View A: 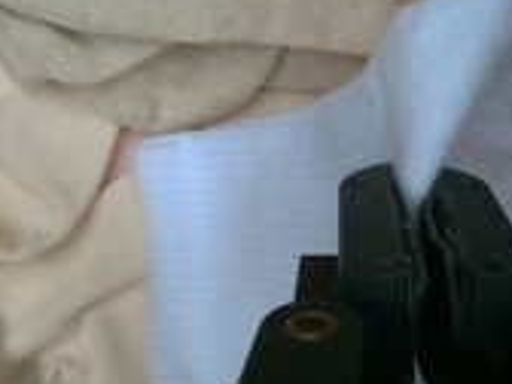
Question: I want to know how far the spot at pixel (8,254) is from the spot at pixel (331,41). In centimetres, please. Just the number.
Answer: 10.5

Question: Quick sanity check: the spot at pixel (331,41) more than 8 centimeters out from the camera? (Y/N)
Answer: Y

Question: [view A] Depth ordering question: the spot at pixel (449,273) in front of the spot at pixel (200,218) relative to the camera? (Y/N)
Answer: Y

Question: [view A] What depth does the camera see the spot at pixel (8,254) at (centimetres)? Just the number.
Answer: 19.2

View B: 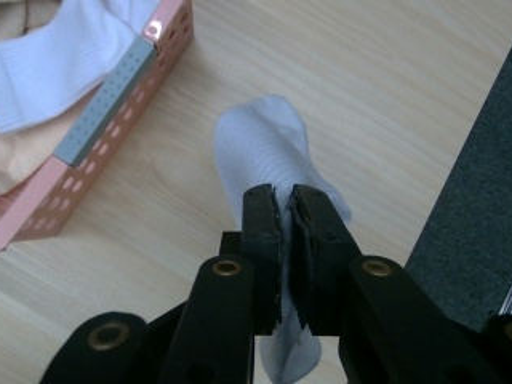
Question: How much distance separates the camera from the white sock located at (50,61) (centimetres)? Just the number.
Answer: 24.8

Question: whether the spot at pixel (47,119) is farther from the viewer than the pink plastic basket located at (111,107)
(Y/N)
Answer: Y

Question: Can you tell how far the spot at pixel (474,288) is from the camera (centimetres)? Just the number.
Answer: 98.6

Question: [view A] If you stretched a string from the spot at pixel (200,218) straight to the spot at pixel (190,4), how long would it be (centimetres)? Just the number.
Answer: 5.6

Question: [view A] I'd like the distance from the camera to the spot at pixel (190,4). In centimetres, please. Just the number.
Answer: 16.8

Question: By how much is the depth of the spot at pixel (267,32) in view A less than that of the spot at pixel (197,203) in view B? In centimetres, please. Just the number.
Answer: 9.6

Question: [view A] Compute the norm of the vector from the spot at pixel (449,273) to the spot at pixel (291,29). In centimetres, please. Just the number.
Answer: 10.0

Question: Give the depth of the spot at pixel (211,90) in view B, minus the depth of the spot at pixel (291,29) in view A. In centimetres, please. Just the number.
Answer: 11.0

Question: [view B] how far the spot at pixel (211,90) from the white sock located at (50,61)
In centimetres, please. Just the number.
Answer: 11.8

